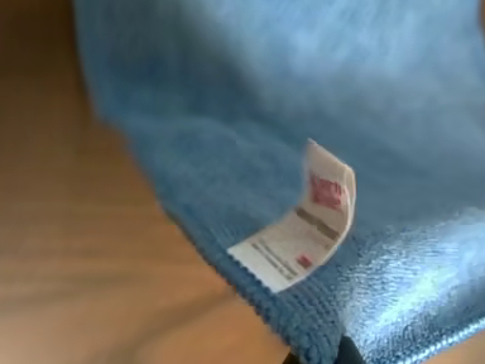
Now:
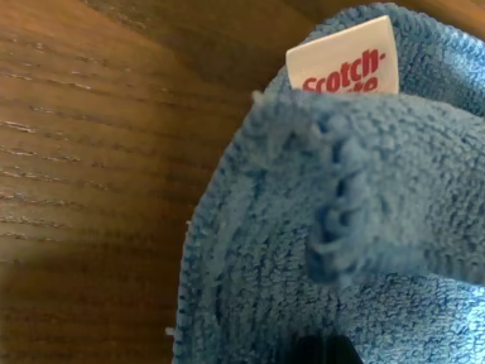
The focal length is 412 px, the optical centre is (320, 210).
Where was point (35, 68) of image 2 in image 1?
out of view
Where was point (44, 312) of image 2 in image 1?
out of view
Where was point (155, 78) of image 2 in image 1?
out of view
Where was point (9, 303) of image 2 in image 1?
out of view
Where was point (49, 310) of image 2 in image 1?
out of view
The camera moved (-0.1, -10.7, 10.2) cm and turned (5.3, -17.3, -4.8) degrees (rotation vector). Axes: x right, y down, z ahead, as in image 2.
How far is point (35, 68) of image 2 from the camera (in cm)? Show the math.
Match in image 1: out of view, so can't triangulate
Depth by eye ≈ 7.1 cm
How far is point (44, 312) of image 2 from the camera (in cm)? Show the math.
Match in image 1: out of view, so can't triangulate
Depth by eye ≈ 7.5 cm
